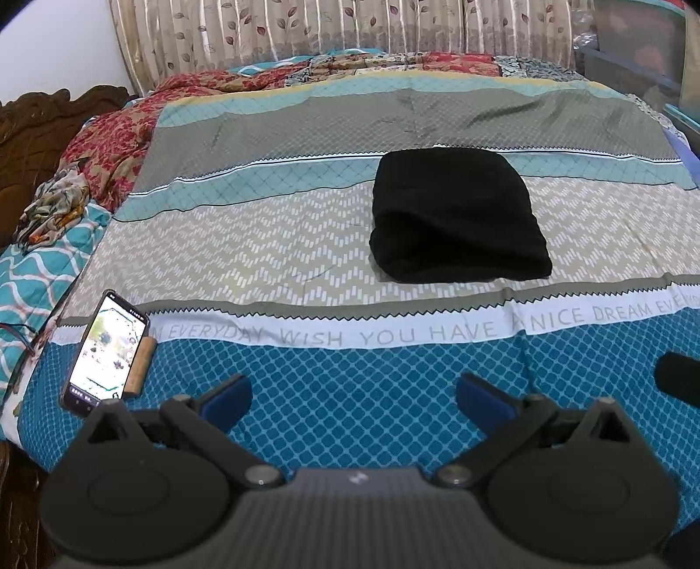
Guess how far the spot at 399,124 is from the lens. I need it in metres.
It's roughly 0.582 m from the lens.
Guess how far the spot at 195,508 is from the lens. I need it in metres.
It's roughly 0.044 m from the lens.
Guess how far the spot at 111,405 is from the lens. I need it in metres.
It's roughly 0.075 m from the lens.
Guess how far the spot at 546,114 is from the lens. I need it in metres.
It's roughly 0.526 m from the lens.
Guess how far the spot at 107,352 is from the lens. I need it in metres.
It's roughly 0.289 m from the lens.
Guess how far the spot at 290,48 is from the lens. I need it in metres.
It's roughly 0.973 m from the lens.
